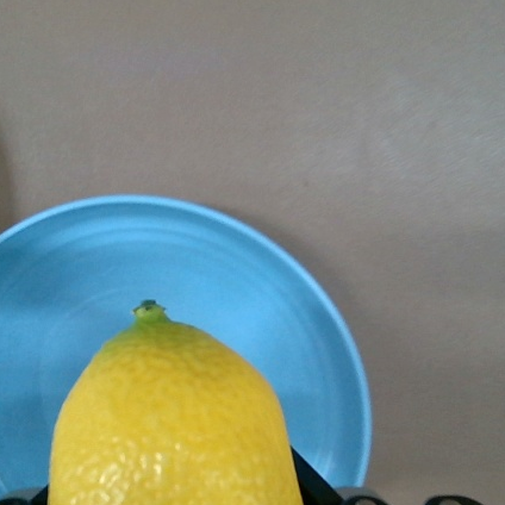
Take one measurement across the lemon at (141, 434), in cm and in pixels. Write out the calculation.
Physical size ≈ 5.7 cm
Endpoints: (54, 434), (286, 434)
Size in the image = 286 - 54 = 232 px
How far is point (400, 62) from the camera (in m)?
0.193
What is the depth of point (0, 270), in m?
0.196
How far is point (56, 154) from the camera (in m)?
0.208
